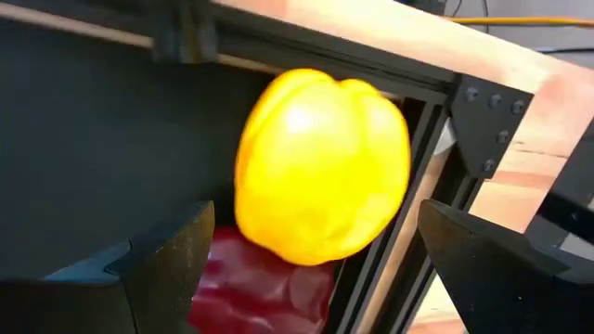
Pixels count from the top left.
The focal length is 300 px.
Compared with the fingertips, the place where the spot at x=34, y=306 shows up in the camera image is lower.
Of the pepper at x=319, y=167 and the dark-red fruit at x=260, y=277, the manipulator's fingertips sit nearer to the pepper.
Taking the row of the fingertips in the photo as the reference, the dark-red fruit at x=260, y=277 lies below it.
